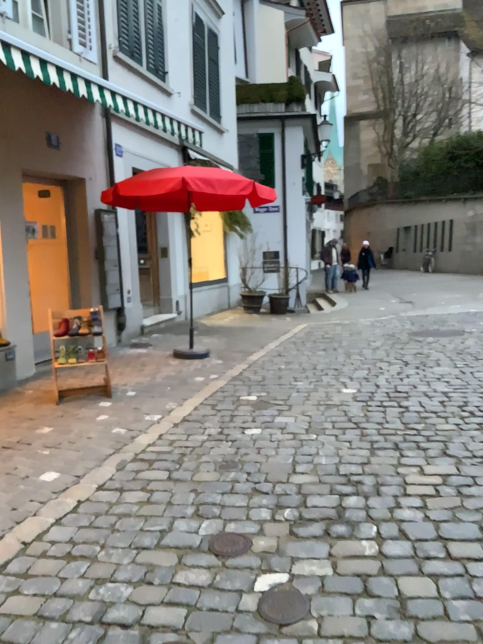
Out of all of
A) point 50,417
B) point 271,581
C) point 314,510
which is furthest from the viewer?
point 50,417

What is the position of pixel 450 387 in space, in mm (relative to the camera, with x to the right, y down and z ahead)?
(1778, 614, 4566)

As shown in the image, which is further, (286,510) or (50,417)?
(50,417)

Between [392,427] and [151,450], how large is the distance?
64.7 inches

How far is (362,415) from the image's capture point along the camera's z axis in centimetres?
401

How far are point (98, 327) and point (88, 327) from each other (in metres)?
0.09

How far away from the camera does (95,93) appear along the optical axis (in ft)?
14.0

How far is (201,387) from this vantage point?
15.9 ft

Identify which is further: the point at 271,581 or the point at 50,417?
the point at 50,417

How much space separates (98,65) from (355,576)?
167 inches

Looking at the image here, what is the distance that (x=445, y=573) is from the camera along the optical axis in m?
2.08

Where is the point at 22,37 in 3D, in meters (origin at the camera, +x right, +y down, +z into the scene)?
(-1.38, -1.75, 3.40)

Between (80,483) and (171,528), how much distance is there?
768mm

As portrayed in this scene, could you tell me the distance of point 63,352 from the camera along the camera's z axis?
4.63 meters

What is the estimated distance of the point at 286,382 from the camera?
4938 millimetres

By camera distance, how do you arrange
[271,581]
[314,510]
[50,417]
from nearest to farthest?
[271,581] < [314,510] < [50,417]

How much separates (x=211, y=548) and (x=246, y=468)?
0.84 m

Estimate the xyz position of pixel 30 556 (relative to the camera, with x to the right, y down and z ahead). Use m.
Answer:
(-0.93, 1.07, 2.38)

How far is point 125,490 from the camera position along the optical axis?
2.97m

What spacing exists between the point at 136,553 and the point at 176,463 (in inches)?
37.9

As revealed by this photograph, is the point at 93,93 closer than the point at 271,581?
No

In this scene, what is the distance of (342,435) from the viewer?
11.9ft

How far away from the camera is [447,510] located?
8.34 ft
